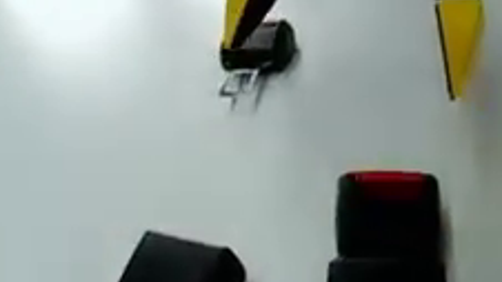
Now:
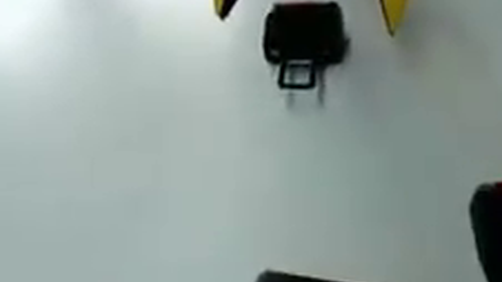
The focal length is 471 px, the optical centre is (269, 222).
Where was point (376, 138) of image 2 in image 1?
[293, 133]
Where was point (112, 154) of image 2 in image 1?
[101, 140]
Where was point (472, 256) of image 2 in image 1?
[338, 228]
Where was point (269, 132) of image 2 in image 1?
[214, 126]
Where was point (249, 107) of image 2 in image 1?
[206, 107]
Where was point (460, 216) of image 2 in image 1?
[340, 196]
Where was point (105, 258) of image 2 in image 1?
[80, 215]
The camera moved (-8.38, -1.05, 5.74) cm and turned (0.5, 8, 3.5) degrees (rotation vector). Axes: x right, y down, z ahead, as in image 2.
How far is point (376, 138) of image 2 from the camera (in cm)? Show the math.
Same point in image 1: (293, 133)
Lens distortion: small
With the camera's turn undone = (293, 133) rotated by (-0.5, -8, -3.5) degrees = (222, 138)
Shift in x = 222 - 376 = -154 px
Pixels from centre = 222 - 269 = -47 px
Depth = (focal length × move right - pixels from centre × move ahead) / shift = (471 × (-8.38) - (-47) × 5.74) / (-154) = (-3946.98 - (-269.78)) / (-154) = -3677.2 / (-154) = 23.9 cm
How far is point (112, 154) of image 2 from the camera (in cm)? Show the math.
Same point in image 1: (101, 140)
Lens distortion: too large to triangulate
Depth by eye ≈ 25.0 cm
